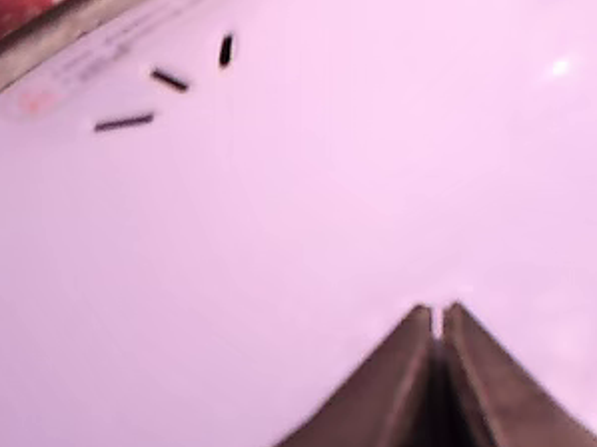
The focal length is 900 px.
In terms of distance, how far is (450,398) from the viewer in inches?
4.57

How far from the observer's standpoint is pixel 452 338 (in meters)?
0.12

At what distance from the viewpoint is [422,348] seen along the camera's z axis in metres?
0.12

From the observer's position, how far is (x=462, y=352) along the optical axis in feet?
0.37

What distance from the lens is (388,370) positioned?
4.35 inches

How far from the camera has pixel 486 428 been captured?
0.312 ft
